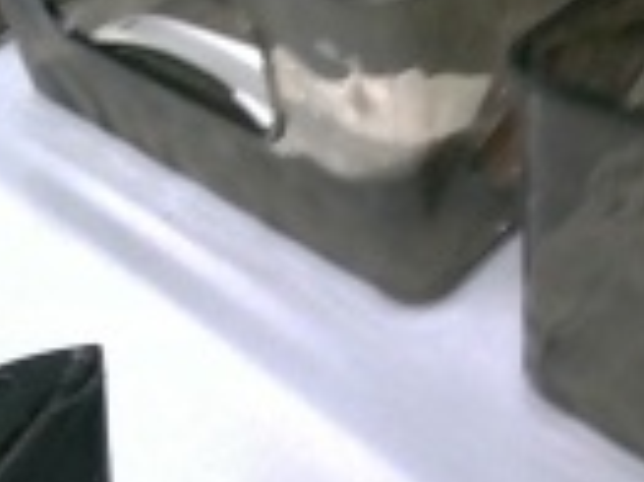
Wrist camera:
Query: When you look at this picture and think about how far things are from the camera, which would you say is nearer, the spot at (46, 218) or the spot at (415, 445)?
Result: The spot at (415, 445).
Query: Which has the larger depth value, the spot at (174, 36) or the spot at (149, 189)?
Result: The spot at (149, 189).
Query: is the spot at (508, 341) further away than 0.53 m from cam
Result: No.
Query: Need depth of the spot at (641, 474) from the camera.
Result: 0.19 m.
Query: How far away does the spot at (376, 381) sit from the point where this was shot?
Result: 0.22 m.
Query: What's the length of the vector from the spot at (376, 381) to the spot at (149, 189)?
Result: 0.09 m.
